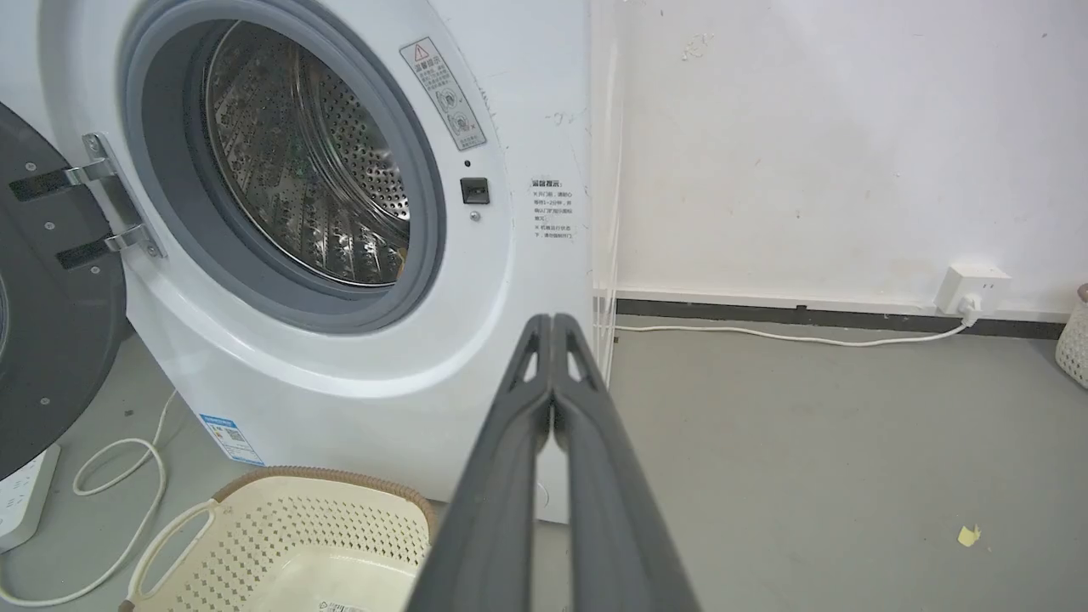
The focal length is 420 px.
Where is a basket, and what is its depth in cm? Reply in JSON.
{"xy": [311, 542], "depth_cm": 57.7}
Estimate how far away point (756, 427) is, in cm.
72.3
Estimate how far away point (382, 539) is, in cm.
55.0
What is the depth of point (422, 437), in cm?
52.9
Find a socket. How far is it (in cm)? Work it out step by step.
Position in the image: (980, 281)
Opposite edges: (940, 288), (1005, 293)
Apparent span = sqrt((1005 - 940)^2 + (293 - 288)^2) = 65 px
Physical span ≈ 12.8 cm
Distance = focal length * physical span / apparent span = 420 * 12.8 / 65 = 82.7 cm
